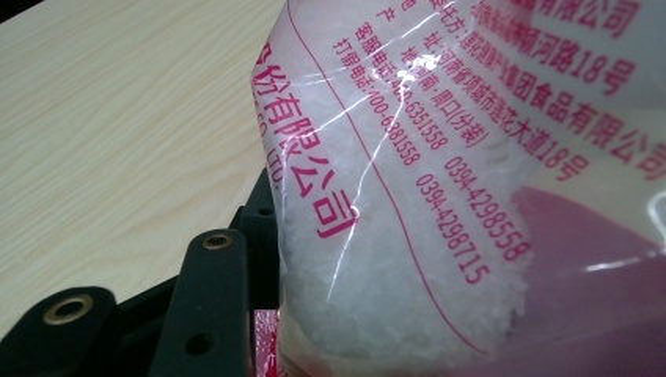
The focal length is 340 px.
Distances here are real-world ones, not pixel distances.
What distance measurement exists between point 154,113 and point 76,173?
2.24 inches

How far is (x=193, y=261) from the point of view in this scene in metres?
0.062

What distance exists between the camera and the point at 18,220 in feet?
0.615

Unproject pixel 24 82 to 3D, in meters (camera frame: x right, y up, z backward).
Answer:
(-0.242, 0.083, -0.266)

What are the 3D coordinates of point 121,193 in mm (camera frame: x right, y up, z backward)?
(-114, -3, -184)

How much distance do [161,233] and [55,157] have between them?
10.8cm

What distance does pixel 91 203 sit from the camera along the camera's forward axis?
184 millimetres

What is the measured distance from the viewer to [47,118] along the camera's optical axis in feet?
0.769

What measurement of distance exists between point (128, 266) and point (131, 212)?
0.030m

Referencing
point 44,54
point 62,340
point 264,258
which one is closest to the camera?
point 62,340

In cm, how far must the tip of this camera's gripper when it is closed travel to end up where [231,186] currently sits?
8.7

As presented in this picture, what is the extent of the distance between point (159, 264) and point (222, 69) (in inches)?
5.31

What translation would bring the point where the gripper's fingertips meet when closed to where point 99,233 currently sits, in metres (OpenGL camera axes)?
(-0.129, -0.017, -0.060)

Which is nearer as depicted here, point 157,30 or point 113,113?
point 113,113

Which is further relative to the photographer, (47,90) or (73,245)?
(47,90)

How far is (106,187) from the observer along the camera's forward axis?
0.620 feet

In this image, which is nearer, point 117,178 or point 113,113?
point 117,178

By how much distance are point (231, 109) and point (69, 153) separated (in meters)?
0.107

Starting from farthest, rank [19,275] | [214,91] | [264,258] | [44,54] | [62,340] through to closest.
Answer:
1. [44,54]
2. [214,91]
3. [19,275]
4. [264,258]
5. [62,340]

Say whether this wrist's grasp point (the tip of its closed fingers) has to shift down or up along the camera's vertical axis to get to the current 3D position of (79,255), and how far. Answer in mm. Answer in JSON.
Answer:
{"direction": "down", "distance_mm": 27}

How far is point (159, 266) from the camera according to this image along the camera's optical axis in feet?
0.512

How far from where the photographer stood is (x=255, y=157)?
0.593ft

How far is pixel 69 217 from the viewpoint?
182 millimetres

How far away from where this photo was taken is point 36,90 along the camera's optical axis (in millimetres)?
257

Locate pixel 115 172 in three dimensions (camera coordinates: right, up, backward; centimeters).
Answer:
(-12.4, 0.9, -19.4)

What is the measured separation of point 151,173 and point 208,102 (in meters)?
0.056

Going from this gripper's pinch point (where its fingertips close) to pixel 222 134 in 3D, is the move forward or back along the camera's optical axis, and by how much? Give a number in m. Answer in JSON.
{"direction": "forward", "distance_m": 0.082}
